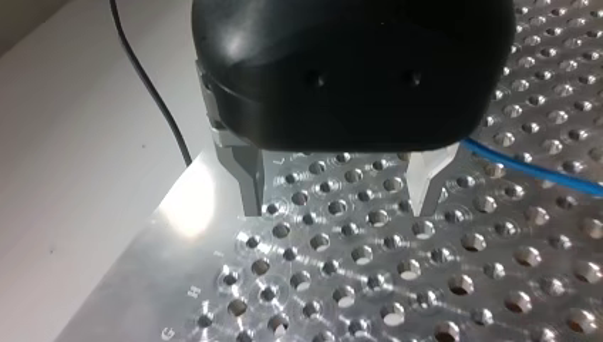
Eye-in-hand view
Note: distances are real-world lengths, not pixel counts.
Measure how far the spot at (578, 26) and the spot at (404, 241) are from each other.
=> About 17.1 cm.
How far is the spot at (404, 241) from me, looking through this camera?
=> The depth is 18.4 cm.
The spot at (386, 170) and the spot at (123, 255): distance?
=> It comes to 13.5 cm.
